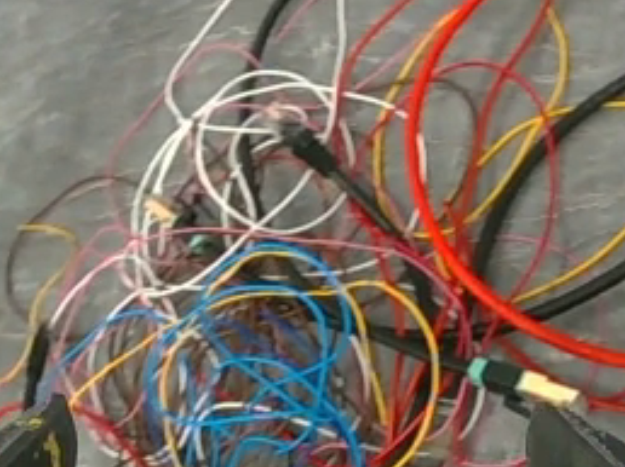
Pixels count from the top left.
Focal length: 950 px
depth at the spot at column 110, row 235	520 mm.
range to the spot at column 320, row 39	499 mm.
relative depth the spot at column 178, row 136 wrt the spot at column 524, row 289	115 mm.
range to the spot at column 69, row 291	518 mm.
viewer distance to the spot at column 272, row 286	392 mm.
